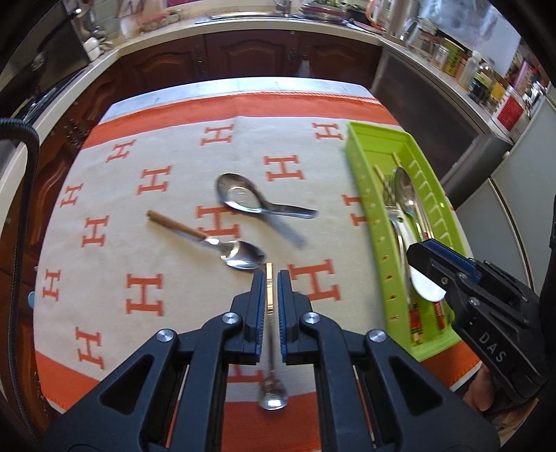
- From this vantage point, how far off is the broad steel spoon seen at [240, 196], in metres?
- 0.240 m
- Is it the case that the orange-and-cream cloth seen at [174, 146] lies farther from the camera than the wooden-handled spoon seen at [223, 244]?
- yes
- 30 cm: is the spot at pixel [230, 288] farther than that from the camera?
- no
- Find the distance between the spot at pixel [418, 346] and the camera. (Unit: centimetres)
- 16.0 cm
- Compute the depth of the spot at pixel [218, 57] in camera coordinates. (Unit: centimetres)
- 64.1 cm
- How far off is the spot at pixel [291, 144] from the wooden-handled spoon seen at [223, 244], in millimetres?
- 176 mm
